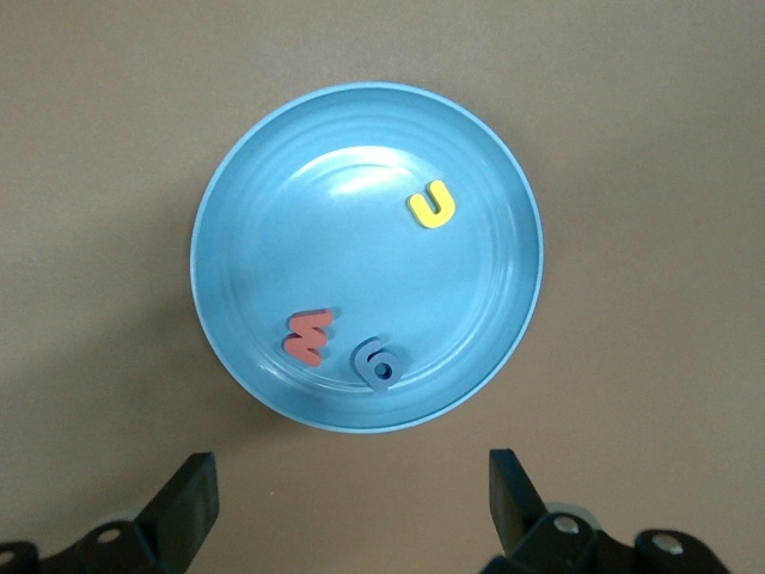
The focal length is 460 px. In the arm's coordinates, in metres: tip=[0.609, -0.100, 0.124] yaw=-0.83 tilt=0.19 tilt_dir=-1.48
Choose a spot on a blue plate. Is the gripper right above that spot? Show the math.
Blue plate: at (306, 226)
Going straight down, the gripper lands at: (334, 341)
Offset right in the image ≈ -0.014 m
Offset up in the image ≈ 0.069 m
Image right, in the arm's axes = (cos(yaw), sin(yaw)) = (cos(-0.83), sin(-0.83)) = (0.675, -0.738)
Image up, in the arm's axes = (-sin(yaw), cos(yaw)) = (0.738, 0.675)
Move = offset right * image right + offset up * image up = -0.014 * (0.675, -0.738) + 0.069 * (0.738, 0.675) = (0.041, 0.057) m
New position = tip + move = (0.609, -0.100) + (0.041, 0.057) = (0.650, -0.043) m
Distance to move = sqrt(0.041^2 + 0.057^2) = 0.070 m
Lined up (within 0.02 m)? 0.070 >= 0.02, so no
